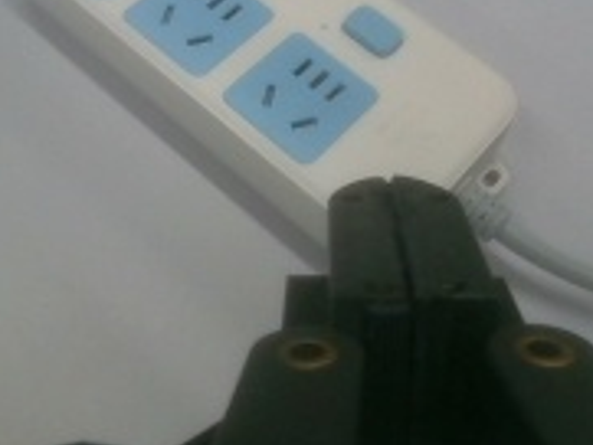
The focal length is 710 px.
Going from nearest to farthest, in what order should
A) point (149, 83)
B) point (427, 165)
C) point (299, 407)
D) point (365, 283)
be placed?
1. point (299, 407)
2. point (365, 283)
3. point (427, 165)
4. point (149, 83)

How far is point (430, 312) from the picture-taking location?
0.082 metres

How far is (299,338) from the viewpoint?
3.04 inches

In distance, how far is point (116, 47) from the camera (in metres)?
0.221

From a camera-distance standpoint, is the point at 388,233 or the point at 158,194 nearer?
the point at 388,233

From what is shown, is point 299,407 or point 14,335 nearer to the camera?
point 299,407

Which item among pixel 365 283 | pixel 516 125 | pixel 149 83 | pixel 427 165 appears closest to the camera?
pixel 365 283

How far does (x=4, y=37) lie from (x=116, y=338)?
4.54 inches

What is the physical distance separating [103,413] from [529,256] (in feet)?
0.425

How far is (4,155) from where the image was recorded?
0.750 feet

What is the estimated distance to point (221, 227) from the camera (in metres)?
0.223

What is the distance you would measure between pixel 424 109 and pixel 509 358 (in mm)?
145

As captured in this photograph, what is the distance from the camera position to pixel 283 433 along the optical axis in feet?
0.205

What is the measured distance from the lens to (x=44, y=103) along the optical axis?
0.236 m

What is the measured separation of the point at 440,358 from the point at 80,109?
185 mm

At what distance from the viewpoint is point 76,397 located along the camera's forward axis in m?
0.201

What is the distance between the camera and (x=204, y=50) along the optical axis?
0.213 m

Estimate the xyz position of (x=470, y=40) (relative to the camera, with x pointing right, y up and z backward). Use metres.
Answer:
(0.064, 0.067, -0.256)

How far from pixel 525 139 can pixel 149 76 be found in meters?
0.128

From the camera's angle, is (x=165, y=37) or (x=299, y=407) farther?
(x=165, y=37)

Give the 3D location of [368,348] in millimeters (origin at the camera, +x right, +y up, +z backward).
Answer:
(8, -14, -82)

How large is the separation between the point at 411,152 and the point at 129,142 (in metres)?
0.092

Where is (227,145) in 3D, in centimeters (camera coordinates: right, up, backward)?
(-2.0, 2.3, -21.4)
